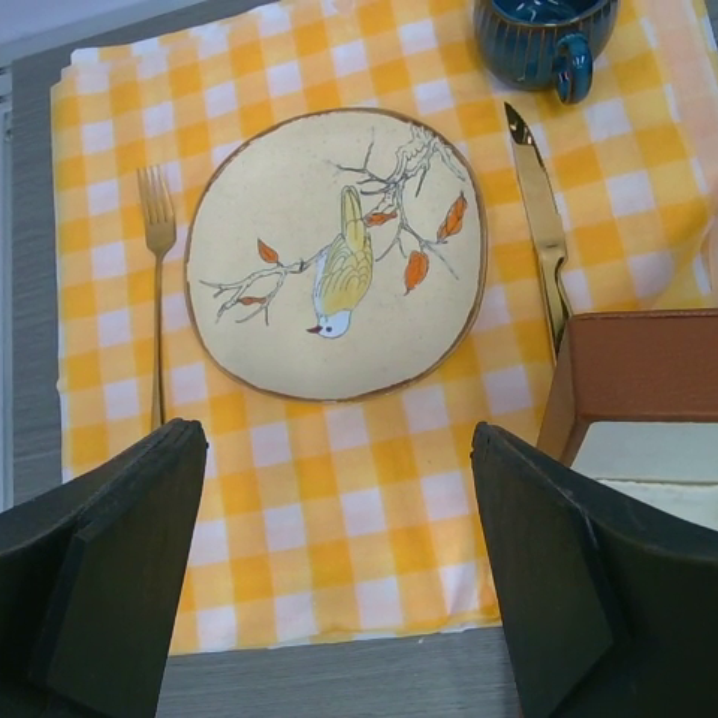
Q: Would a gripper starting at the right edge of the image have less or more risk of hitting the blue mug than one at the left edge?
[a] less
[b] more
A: b
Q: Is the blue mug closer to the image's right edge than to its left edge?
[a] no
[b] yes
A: b
